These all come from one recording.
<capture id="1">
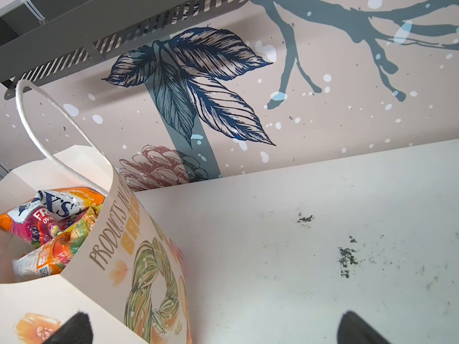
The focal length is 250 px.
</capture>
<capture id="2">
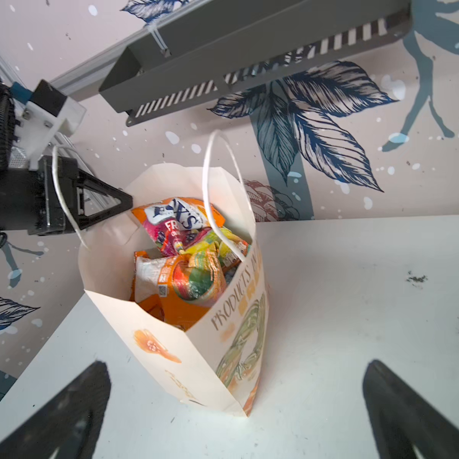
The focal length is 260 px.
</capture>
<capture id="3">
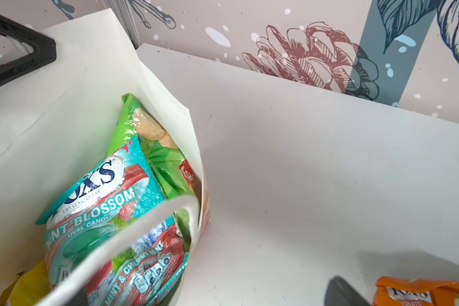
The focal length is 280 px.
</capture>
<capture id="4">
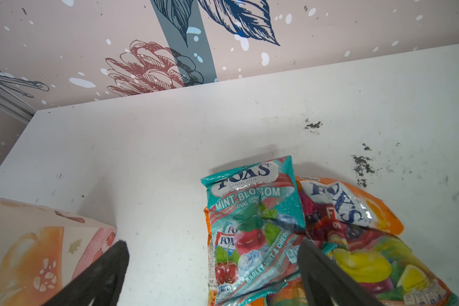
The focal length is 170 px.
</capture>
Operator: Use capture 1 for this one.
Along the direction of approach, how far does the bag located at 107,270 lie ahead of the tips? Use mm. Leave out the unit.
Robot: 98
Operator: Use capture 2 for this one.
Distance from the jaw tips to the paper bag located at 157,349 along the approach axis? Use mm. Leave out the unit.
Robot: 112
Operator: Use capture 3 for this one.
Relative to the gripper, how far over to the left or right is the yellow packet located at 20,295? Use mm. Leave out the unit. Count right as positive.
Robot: -153
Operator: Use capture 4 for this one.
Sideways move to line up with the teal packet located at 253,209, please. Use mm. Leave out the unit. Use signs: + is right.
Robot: 49
